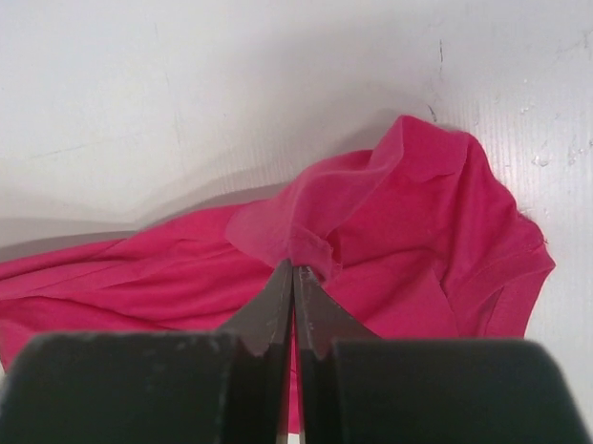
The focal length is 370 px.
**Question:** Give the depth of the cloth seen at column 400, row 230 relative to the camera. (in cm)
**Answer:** Maybe 29.4 cm.

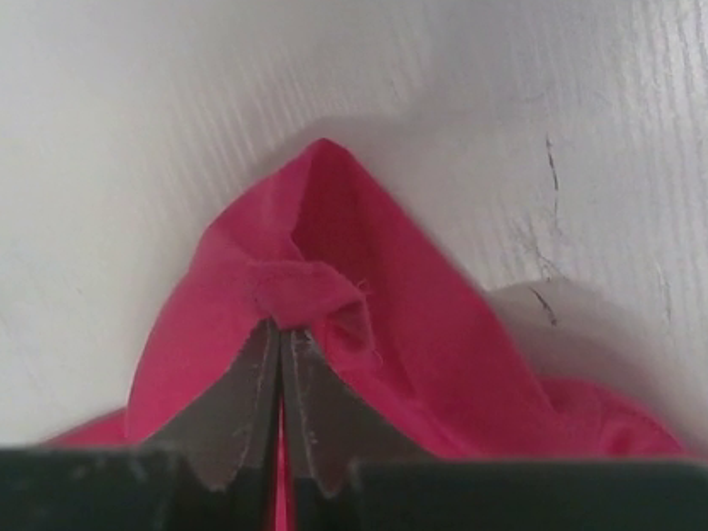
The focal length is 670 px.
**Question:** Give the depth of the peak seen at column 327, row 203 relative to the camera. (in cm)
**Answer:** Maybe 19.0 cm.

